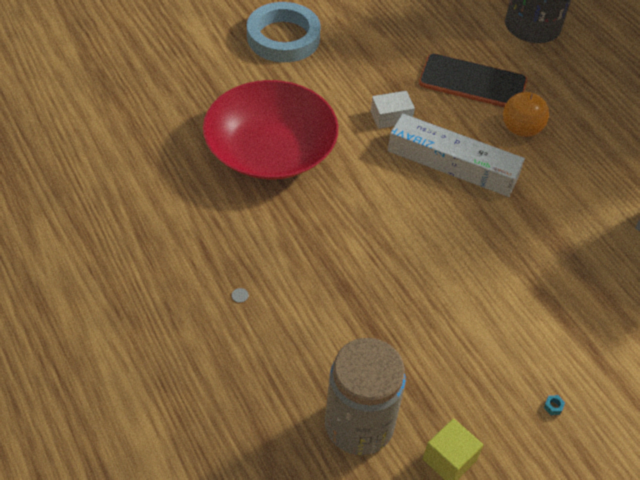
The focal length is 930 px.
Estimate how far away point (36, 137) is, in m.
1.248
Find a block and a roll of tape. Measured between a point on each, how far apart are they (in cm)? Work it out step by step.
Block: at (391, 108), depth ≈ 127.2 cm
Roll of tape: at (283, 48), depth ≈ 134.4 cm
Offset across the image ≈ 17.9 cm
Depth offset = 134.4 − 127.2 = 7.2 cm
Total distance = √(offset across the image² + depth offset²) = √(17.9² + 7.2²) = 19.3 cm
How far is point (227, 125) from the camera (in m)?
1.256
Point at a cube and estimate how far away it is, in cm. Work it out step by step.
Position in the image: (452, 451)
Opposite edges: (434, 469), (470, 433)
Span in pixels = √((470 − 434)² + (469 − 433)²) = 51 px
Real span ≈ 5.4 cm
Depth = focal length × real span ÷ span in pixels = 930 × 5.4 ÷ 51 = 98.5 cm
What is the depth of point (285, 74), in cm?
134.6
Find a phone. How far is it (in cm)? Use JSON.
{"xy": [471, 80], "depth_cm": 134.4}
